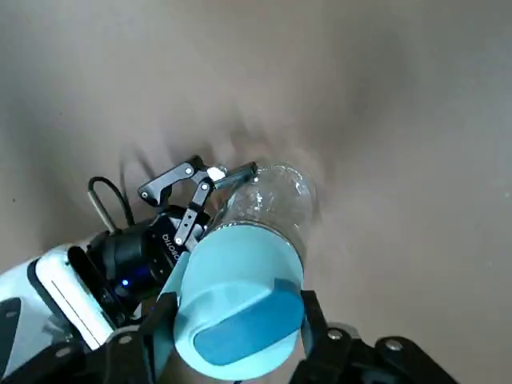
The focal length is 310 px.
To aim straight at the lid at pixel <241, 268>, how far up or down in the gripper frame should the gripper travel? Round it.
up: 0.02 meters
For this image, determine the depth of the lid at pixel <241, 268>. Round it.
0.14 meters
